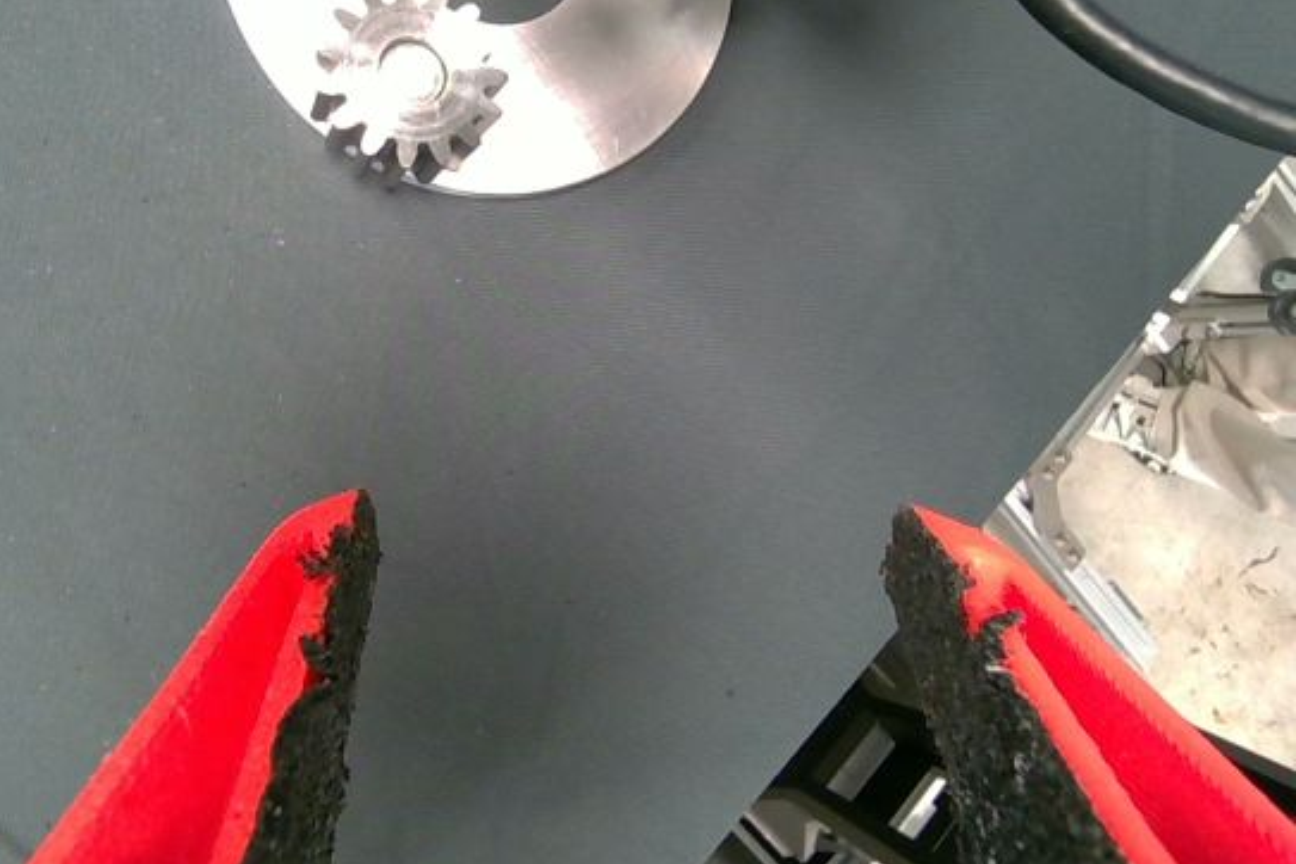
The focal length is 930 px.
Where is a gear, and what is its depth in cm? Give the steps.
Location: (406, 89)
Edges: (358, 159), (453, 11)
Size in pixels = √((453 - 358)² + (159 - 11)²) = 176 px
Real size ≈ 4.1 cm
Depth = focal length · real size / size in pixels = 930 · 4.1 / 176 = 21.7 cm
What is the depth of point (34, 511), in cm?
20.3
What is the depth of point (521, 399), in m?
0.238
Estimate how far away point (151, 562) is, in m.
0.210
